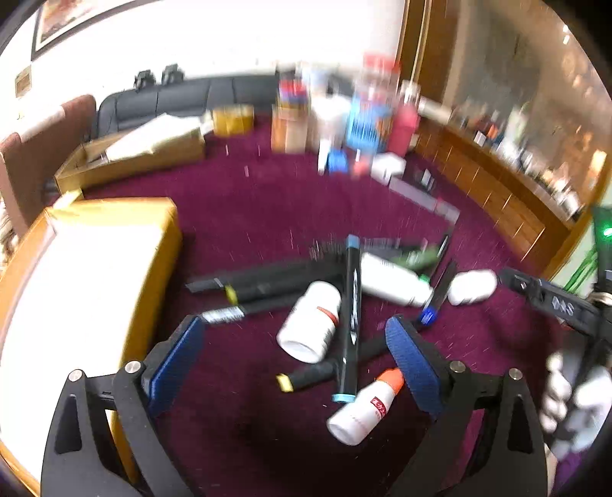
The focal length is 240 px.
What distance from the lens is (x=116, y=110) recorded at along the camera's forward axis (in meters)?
0.960

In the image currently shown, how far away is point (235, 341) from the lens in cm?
17.2

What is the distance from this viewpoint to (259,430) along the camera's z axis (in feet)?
0.408

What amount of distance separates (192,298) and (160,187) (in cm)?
21.9

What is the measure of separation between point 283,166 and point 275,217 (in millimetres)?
150

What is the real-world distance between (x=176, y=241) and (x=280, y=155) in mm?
292

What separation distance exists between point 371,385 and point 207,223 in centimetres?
23.8

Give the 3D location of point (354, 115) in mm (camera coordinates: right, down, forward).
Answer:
(122, -277, 415)

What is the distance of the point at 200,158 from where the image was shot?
0.376 metres

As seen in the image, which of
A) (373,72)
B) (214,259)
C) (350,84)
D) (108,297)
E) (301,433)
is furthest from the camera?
(350,84)

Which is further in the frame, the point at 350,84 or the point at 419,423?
the point at 350,84

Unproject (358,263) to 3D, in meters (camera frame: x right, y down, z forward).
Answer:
(0.056, 0.011, 0.202)

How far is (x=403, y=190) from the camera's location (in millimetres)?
377

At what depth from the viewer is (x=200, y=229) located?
0.258 meters

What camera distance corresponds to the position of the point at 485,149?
683 millimetres

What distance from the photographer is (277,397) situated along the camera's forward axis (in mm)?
144

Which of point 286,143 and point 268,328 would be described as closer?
point 268,328

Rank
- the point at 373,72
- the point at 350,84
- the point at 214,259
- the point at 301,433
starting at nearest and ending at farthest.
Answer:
the point at 301,433
the point at 214,259
the point at 373,72
the point at 350,84

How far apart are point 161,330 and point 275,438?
0.402ft

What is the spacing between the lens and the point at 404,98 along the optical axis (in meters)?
0.402

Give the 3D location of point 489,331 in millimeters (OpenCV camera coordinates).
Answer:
(226, 93, 192)

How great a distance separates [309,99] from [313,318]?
39.9 cm

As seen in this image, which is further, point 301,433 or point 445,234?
point 445,234
